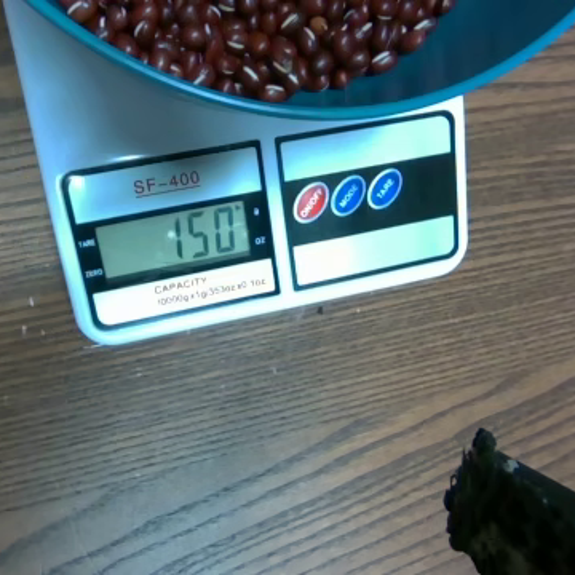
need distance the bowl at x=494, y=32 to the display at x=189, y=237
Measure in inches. about 4.2 inches
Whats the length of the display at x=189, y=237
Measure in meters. about 0.052 meters
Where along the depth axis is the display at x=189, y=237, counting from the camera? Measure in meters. about 0.184 meters
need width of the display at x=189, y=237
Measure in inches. about 0.7 inches
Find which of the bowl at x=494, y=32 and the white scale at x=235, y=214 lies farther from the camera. the white scale
